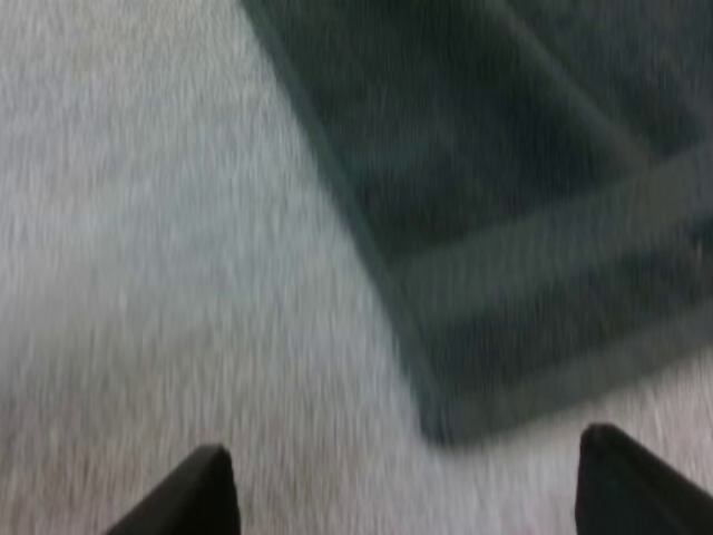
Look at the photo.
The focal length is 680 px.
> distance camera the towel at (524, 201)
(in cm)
Along the camera's viewing axis, the towel at (524, 201) is 25.5cm out.
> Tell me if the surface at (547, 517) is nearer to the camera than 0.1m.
Nope
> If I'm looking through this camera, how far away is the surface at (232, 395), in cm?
The surface at (232, 395) is at a depth of 22.7cm.
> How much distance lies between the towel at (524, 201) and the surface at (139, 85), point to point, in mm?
The surface at (139, 85) lies at a distance from the towel at (524, 201) of about 150mm.
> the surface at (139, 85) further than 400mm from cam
Nope
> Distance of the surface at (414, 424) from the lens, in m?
The camera sees the surface at (414, 424) at a depth of 0.228m.
